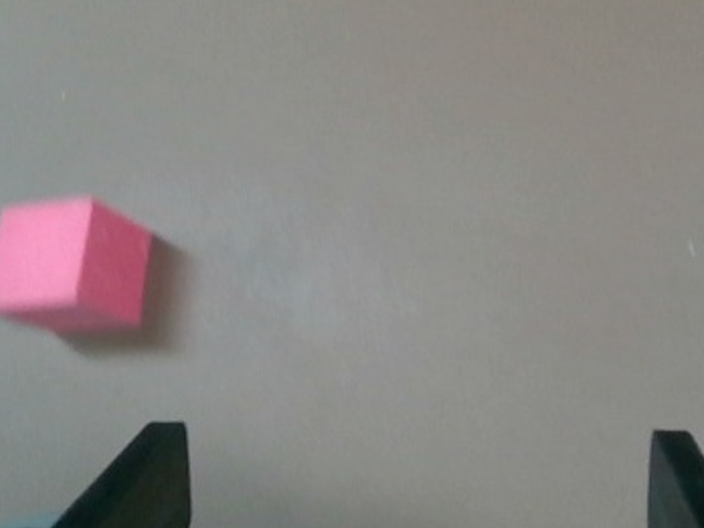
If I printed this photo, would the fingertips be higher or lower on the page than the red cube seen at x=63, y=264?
The fingertips are lower in the photo.

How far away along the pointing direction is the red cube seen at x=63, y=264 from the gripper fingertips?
9.9 in.

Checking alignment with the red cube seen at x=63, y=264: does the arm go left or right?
Left, that's it.

